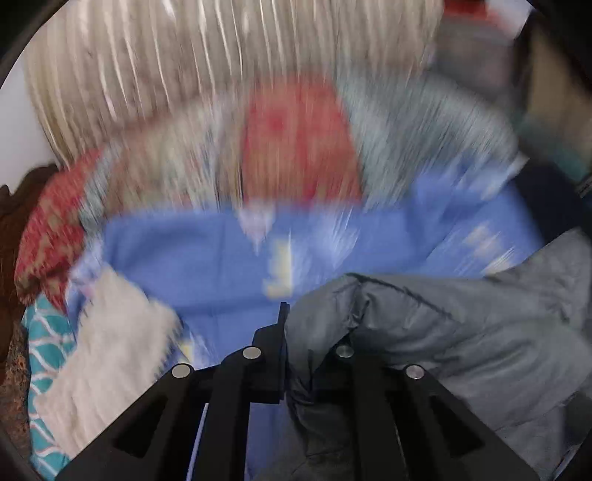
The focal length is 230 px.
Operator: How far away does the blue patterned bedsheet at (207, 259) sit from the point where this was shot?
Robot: 355mm
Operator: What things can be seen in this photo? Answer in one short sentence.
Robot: A black gripper, a dark grey cloth, a patterned sheet, several cushions or folded fabrics, and a pale striped curtain-like fabric are in view.
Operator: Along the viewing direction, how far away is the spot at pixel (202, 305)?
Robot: 331mm
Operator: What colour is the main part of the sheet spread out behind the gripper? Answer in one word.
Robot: Blue
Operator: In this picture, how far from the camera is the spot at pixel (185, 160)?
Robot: 356mm
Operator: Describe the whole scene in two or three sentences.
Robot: A black gripper is at the bottom of the view, with a crumpled dark grey cloth at its jaws. Beneath and beyond it is a patterned sheet, with assorted fabrics and cushions along the left side and the back. A pale, striped, gathered fabric hangs behind them, and much of the background is blurry.
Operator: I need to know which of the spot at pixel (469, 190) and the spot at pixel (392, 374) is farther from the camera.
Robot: the spot at pixel (469, 190)
